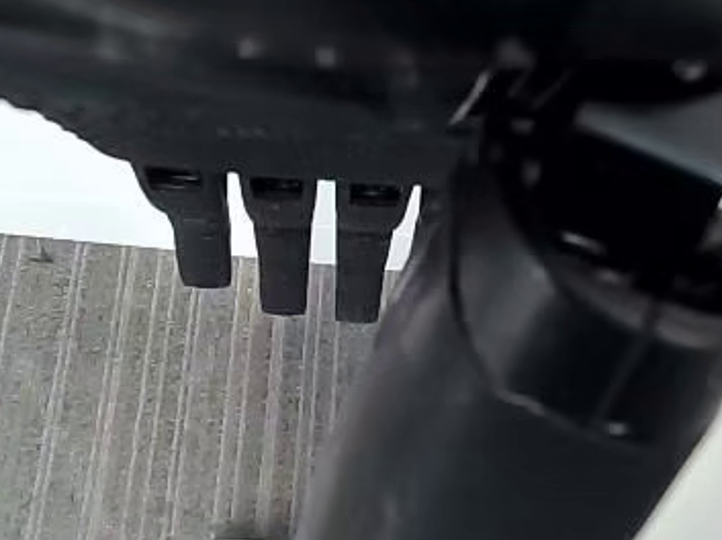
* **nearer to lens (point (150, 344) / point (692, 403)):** point (692, 403)
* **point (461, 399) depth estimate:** 5.6 cm
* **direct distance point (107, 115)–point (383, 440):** 4.5 cm
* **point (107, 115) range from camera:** 6.8 cm
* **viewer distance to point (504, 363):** 5.3 cm
